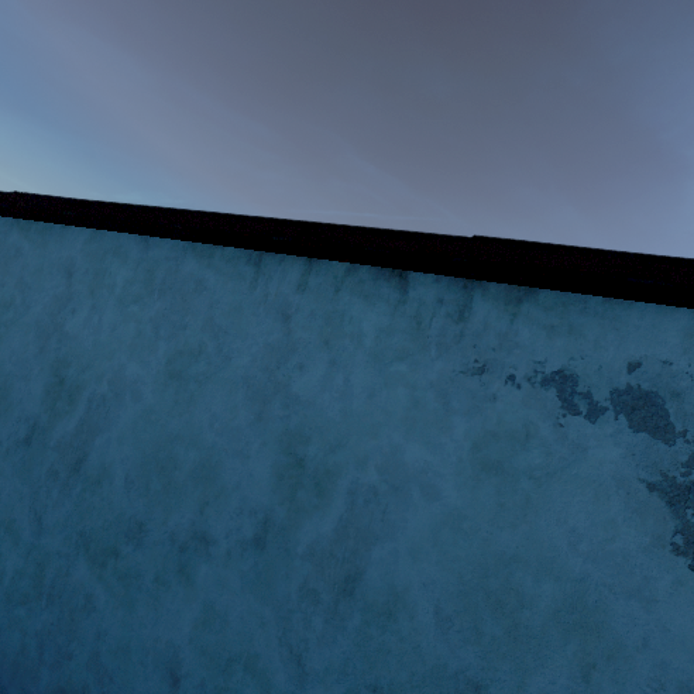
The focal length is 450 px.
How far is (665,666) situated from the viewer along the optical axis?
7.08ft

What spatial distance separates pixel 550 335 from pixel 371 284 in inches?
49.0

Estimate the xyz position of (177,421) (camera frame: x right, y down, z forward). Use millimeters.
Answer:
(-1302, 565, 3593)

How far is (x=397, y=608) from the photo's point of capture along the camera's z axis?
2683mm

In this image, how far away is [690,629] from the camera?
84.6 inches

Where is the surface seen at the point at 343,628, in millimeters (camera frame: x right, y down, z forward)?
(-12, 1670, 2776)

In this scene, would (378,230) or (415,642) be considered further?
(378,230)

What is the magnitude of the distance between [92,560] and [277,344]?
2.15 meters

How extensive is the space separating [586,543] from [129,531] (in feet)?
10.3

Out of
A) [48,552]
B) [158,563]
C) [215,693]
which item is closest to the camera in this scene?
[215,693]

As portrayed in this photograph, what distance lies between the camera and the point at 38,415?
165 inches

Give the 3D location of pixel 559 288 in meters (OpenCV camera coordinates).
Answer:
(1.29, -0.36, 2.66)

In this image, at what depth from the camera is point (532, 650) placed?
7.81ft

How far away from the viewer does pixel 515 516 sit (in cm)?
254

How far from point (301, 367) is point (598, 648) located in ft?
7.62

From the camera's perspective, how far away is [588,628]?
2.30 m

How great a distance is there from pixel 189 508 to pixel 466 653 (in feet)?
6.70

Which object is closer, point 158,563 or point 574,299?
point 574,299

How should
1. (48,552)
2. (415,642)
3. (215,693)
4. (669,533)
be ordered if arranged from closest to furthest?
(669,533) < (415,642) < (215,693) < (48,552)

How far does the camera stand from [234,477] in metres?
3.29

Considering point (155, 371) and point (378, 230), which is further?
point (155, 371)

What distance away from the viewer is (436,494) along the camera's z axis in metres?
2.73

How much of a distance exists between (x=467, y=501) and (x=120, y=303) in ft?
11.0
